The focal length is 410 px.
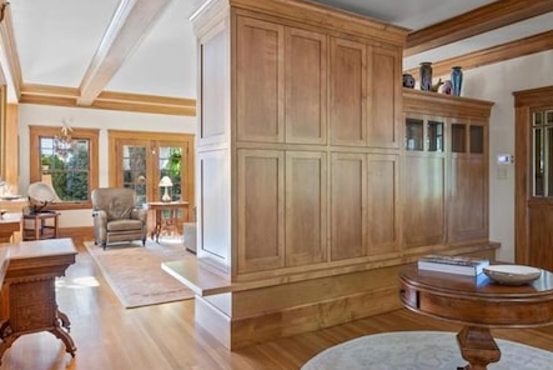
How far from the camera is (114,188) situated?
7841 millimetres

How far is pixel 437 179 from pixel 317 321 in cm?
200

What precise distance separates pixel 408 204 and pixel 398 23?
180cm

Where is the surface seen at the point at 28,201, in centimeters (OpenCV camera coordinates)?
(-398, 26, 689)

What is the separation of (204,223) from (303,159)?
40.1 inches

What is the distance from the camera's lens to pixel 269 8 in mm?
3113

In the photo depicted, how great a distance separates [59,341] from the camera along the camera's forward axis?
3.29m

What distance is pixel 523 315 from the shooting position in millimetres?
1918

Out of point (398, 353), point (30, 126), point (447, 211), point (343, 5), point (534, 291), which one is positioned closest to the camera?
point (534, 291)

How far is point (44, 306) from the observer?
2945 millimetres

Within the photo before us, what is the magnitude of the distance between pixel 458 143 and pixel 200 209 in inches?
117

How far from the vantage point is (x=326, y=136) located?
3.41 meters

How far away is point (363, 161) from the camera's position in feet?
11.9

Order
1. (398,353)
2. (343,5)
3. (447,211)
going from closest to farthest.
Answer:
1. (398,353)
2. (343,5)
3. (447,211)

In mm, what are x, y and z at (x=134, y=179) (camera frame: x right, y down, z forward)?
(-2975, -127, 8853)

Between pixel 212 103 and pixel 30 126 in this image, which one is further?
pixel 30 126

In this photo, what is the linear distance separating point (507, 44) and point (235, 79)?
331cm

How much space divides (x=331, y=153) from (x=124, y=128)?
21.2 ft

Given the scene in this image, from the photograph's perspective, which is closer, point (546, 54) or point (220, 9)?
point (220, 9)

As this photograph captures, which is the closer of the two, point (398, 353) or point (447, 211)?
point (398, 353)

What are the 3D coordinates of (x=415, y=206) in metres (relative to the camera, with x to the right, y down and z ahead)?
(1.40, 0.22, 4.09)

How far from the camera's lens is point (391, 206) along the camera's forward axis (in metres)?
3.81

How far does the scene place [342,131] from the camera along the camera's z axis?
3.50m
